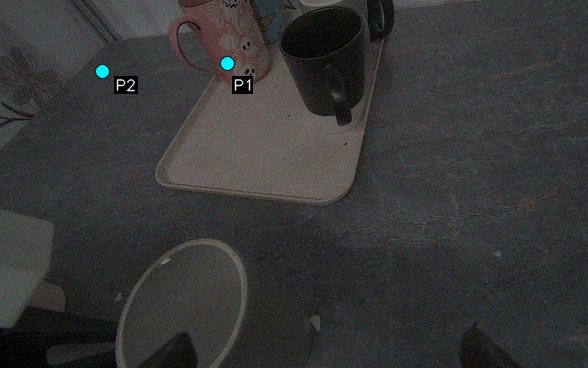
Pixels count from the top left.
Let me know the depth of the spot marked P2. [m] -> 0.660 meters
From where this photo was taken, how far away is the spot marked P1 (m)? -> 0.417 meters
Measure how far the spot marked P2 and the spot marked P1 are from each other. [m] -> 0.409 meters
